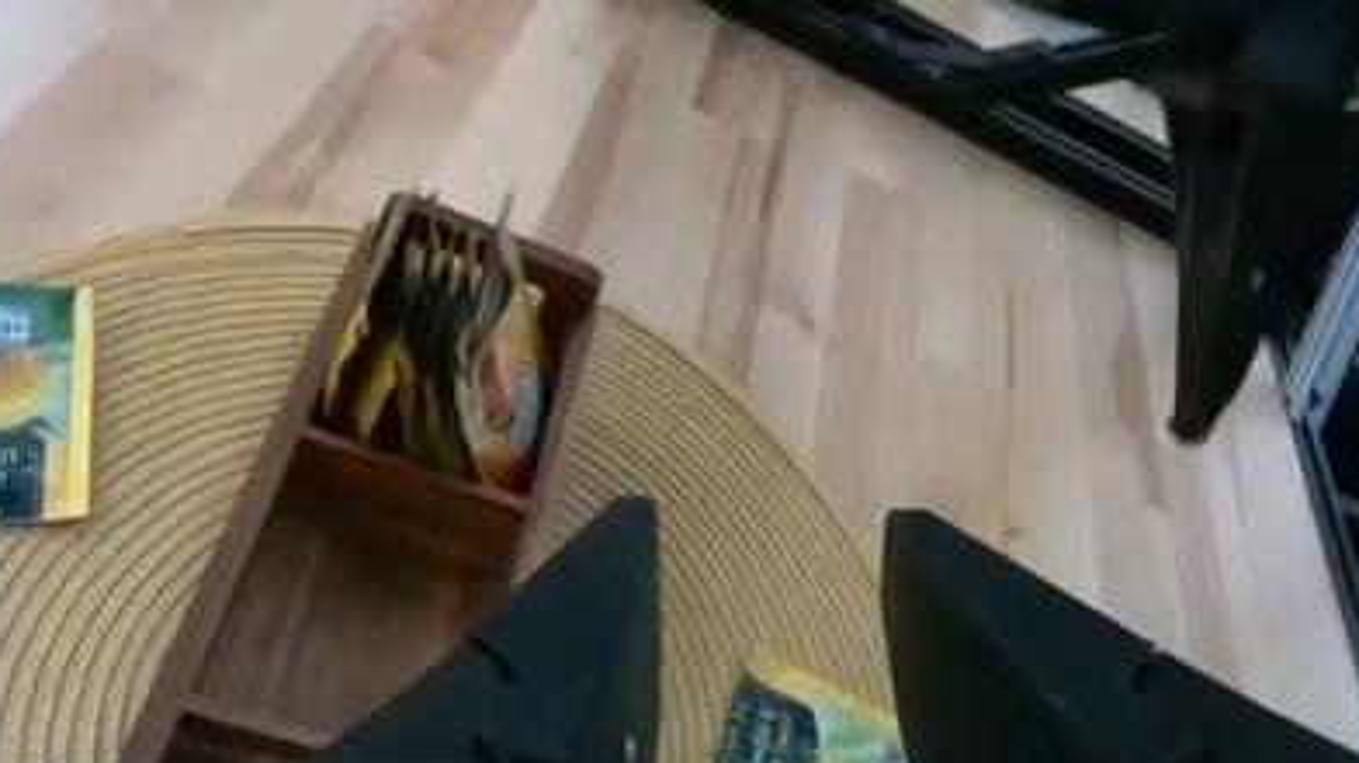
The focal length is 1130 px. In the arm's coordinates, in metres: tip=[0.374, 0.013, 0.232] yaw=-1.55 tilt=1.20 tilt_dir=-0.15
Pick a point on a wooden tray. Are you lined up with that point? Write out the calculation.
Wooden tray: at (372, 553)
Where the gripper would land, going straight down: below the picture
Error right in the picture ≈ -0.021 m
Error up in the picture ≈ 0.129 m
Picture right, in the arm's axes = (cos(yaw), sin(yaw)) = (cos(-1.55), sin(-1.55)) = (0.021, -1.000)
Picture up, in the arm's axes = (-sin(yaw), cos(yaw)) = (1.000, 0.021)
Move = error right × picture right + error up × picture up = -0.021 × (0.021, -1.000) + 0.129 × (1.000, 0.021) = (0.129, 0.024) m
New position = tip + move = (0.374, 0.013) + (0.129, 0.024) = (0.503, 0.037) m
Distance to move = √(0.129² + 0.024²) = 0.131 m
Lined up (within 0.02 m)? 0.131 ≥ 0.02, so no
